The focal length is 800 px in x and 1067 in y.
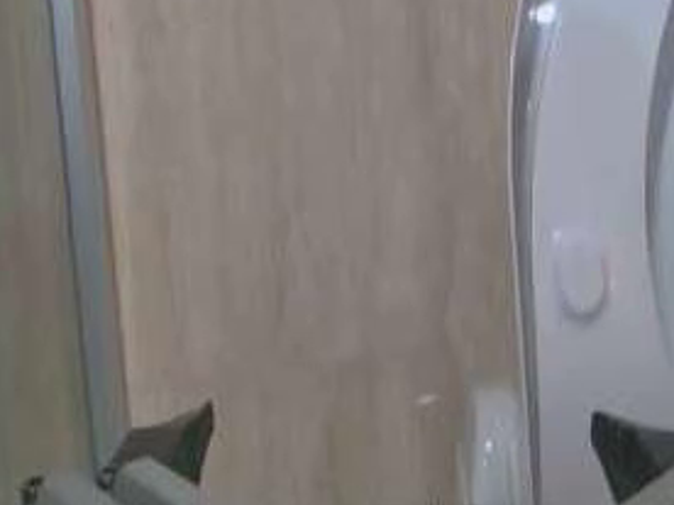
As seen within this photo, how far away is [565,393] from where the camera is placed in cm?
52.9

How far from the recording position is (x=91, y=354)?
88.2 cm

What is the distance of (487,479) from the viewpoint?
0.714 m

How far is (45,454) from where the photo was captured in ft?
2.655

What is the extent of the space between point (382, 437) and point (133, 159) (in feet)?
1.180

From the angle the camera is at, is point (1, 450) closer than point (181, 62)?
Yes

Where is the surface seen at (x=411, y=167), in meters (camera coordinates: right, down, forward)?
(0.080, -0.070, 0.862)

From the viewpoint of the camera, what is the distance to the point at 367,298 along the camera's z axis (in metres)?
0.874

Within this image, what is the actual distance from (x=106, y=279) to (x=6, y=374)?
0.523 ft

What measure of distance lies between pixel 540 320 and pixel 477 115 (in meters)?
0.352

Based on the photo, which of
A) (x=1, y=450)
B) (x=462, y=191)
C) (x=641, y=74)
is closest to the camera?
(x=641, y=74)

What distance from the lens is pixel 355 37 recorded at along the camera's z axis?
0.856 meters

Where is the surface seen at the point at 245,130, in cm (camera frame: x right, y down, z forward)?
(-10.1, -10.2, 87.6)

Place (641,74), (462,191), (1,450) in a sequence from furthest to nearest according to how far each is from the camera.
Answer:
(462,191)
(1,450)
(641,74)

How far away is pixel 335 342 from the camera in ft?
2.887

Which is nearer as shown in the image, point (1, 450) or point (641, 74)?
point (641, 74)

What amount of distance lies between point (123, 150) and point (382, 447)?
0.379 meters

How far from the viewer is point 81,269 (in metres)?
0.868

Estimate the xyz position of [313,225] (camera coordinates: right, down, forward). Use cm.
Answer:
(-2.6, -2.3, 87.5)

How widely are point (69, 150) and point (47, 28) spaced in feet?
0.326

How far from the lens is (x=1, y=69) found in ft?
2.501

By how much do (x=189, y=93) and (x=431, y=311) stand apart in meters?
0.321
